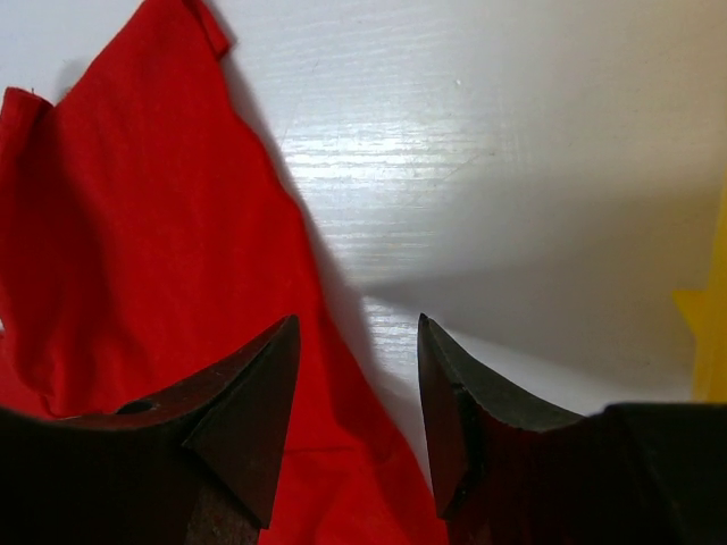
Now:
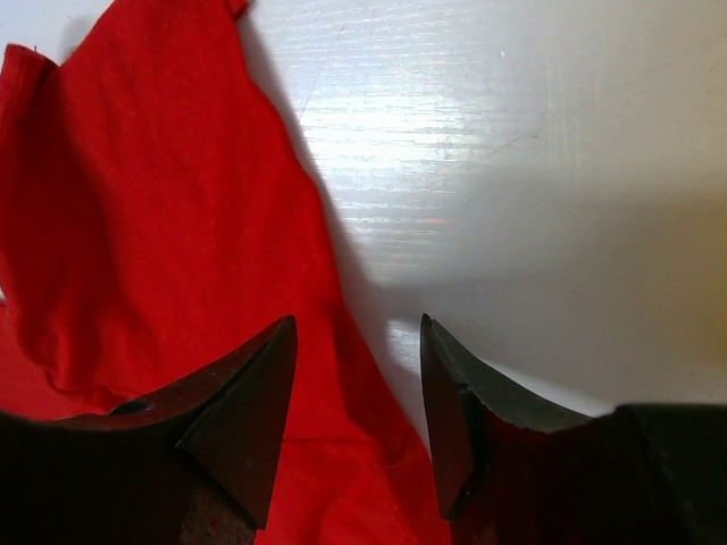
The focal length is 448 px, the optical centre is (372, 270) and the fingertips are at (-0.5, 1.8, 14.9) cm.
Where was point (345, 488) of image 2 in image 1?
[337, 496]
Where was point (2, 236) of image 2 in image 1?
[1, 267]
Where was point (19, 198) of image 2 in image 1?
[17, 229]
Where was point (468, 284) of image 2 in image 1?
[441, 290]
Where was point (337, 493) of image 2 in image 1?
[330, 501]
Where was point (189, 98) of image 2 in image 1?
[177, 130]
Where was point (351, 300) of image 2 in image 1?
[335, 312]
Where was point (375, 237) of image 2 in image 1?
[354, 252]
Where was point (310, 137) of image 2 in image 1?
[291, 163]
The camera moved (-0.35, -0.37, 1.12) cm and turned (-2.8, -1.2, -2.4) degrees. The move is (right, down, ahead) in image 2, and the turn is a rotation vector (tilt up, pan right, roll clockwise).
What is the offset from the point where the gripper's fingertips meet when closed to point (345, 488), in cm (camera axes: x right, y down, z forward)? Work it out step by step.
Match in image 1: (337, 496)
Lens distortion: small
With the camera's turn undone = (337, 496) rotated by (2.8, 1.2, 2.4) degrees = (338, 467)
Shift in y = 467 − 488 = -21 px
Pixels from centre = 467 − 270 = 197 px
Depth = (focal length × move down − pixels from centre × move ahead) ÷ shift = (448 × (-0.37) − 197 × 1.12) ÷ (-21) = (-165.76 − 220.64) ÷ (-21) = -386.4 ÷ (-21) = 18.4 cm
Right of the camera = (x − centre x) × depth ÷ focal length = (345 − 372) × 18.4 ÷ 448 = -1.1 cm
Down from the camera = (y − centre y) × depth ÷ focal length = (488 − 270) × 18.4 ÷ 448 = 9.0 cm
From the fingertips = (right, down, depth) − fingertips = (-1.1, 9.0, 18.4) − (-0.5, 1.8, 14.9) = (-0.6, 7.2, 3.5) cm
Between the fingers? no
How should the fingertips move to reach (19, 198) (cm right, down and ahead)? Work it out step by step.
Match in image 1: (17, 229)
Lens distortion: small
With the camera's turn undone = (17, 229) rotated by (2.8, 1.2, 2.4) degrees = (32, 193)
Shift in x = 32 − 19 = 13 px
Pixels from centre = 32 − 372 = -340 px
Depth = (focal length × move right − pixels from centre × move ahead) ÷ shift = (448 × (-0.35) − (-340) × 1.12) ÷ 13 = (-156.8 − (-380.8)) ÷ 13 = 224 ÷ 13 = 17.2 cm
Right of the camera ≈ -13.8 cm
Down from the camera ≈ -2.8 cm
From the fingertips = (right, down, depth) − fingertips = (-13.8, -2.8, 17.2) − (-0.5, 1.8, 14.9) = (-13.3, -4.6, 2.3) cm
Between the fingers? no
